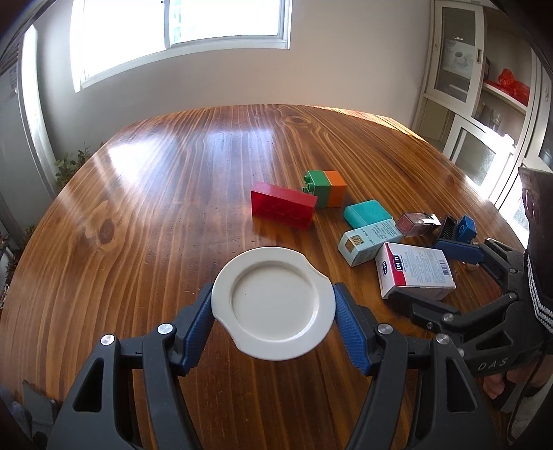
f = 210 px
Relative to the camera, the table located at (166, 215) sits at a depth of 22.2 centimetres.
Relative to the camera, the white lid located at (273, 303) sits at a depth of 10.8 centimetres.
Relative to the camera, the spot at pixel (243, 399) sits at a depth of 10.5 centimetres.
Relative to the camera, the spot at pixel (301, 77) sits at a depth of 94.3 centimetres.
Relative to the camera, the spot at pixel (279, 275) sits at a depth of 11.9 centimetres.
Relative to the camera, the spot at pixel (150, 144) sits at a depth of 37.2 centimetres.
